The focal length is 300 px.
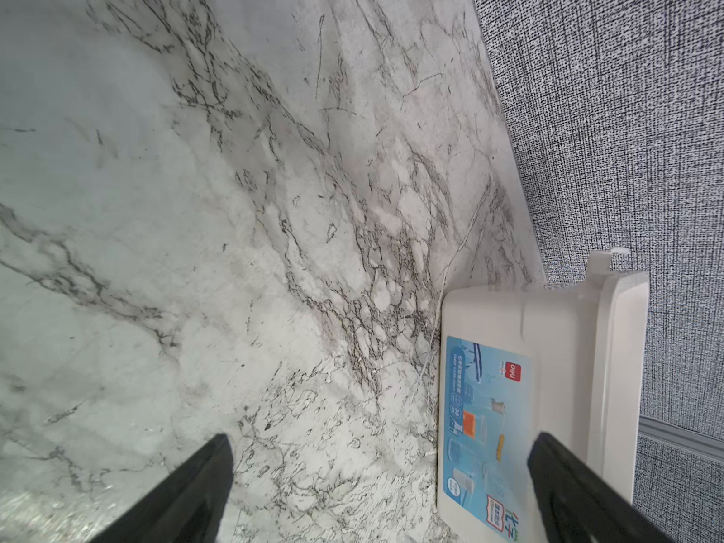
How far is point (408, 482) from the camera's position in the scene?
13.37 inches

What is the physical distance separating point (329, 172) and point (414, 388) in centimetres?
23.5

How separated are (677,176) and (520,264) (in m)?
0.235

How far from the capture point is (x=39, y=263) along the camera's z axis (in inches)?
6.09

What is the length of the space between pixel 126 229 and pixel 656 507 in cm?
111.1

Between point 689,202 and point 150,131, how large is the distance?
65.0cm

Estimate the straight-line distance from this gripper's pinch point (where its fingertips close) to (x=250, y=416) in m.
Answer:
0.161

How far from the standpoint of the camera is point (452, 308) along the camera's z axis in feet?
1.126

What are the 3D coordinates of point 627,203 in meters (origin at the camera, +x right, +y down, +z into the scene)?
(0.433, -0.104, 0.469)

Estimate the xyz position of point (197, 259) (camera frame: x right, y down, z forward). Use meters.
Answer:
(-0.102, -0.006, 0.197)

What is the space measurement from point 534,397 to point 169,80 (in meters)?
0.351

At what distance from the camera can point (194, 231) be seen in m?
0.195

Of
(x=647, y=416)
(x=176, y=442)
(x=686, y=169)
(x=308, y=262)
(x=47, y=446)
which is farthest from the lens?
(x=647, y=416)

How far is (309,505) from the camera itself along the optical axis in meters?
0.256

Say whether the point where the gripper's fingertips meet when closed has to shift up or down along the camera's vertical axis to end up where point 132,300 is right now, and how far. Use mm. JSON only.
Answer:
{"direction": "up", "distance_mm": 37}

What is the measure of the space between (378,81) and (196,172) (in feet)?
0.599

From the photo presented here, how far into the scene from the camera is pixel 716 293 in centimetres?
47.5

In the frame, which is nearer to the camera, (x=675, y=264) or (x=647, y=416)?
(x=675, y=264)

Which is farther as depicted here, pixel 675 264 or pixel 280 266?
pixel 675 264

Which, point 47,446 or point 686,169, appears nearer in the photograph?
point 47,446

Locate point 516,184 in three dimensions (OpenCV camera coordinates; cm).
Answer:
(25.2, -13.2, 48.2)

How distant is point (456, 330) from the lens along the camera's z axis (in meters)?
0.337

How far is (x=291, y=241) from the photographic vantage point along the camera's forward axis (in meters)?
0.236

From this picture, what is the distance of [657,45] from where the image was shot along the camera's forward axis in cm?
34.3

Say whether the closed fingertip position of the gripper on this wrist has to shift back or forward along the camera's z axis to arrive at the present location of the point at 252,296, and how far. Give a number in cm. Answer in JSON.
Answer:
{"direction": "forward", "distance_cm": 12.6}

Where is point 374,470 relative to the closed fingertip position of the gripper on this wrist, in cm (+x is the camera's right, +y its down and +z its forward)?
(0.8, 13.7, 21.2)

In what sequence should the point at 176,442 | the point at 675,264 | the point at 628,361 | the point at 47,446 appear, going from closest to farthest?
the point at 47,446 < the point at 176,442 < the point at 628,361 < the point at 675,264
